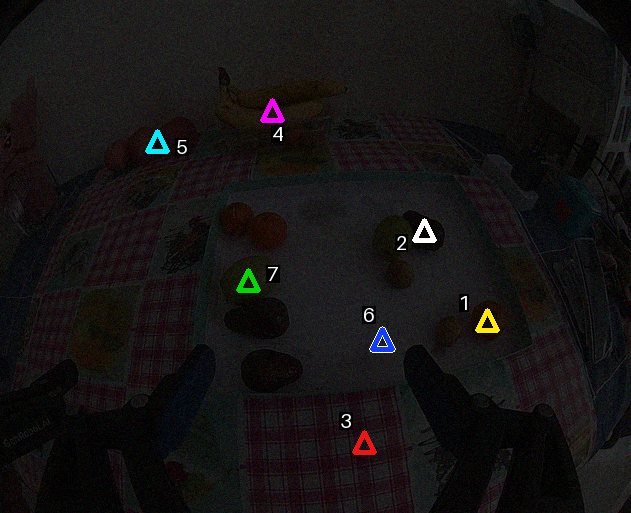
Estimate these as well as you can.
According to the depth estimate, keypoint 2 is 23.7cm from the camera.
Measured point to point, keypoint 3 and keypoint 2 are 19.7cm apart.
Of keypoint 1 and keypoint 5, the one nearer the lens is keypoint 1.
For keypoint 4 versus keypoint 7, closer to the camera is keypoint 7.
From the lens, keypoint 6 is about 20.3cm away.
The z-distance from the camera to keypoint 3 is 15.3cm.
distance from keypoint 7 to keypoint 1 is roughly 20.8cm
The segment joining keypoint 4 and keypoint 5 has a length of 25.5cm.
